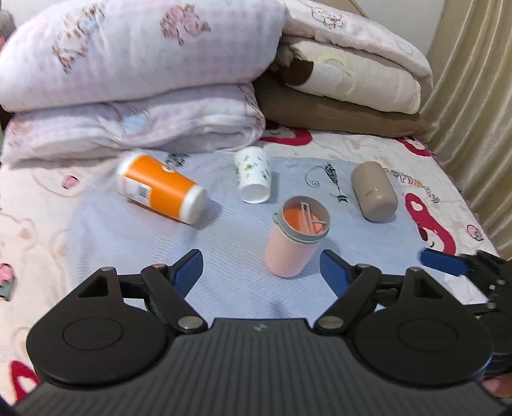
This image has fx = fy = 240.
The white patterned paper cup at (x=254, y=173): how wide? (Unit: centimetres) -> 6 cm
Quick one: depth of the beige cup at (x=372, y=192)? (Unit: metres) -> 0.40 m
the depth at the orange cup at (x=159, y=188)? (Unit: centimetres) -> 32 cm
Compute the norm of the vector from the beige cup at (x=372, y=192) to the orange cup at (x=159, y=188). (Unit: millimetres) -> 361 mm
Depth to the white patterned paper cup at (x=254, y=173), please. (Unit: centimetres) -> 39 cm
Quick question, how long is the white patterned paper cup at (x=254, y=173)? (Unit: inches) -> 4 in
